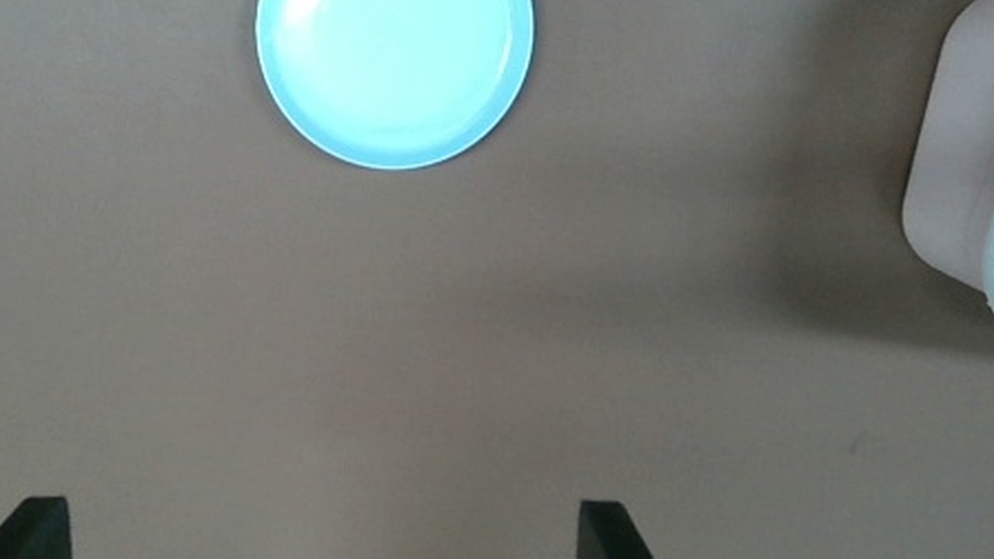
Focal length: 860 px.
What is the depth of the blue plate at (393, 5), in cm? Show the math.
True size: about 18.3 cm
Edges: (258, 27), (531, 27)
Apparent size = 531 - 258 = 273 px
Depth = focal length * true size / apparent size = 860 * 18.3 / 273 = 57.6 cm
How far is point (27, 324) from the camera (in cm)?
63.5
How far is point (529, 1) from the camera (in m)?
0.572
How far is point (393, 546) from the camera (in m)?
0.662
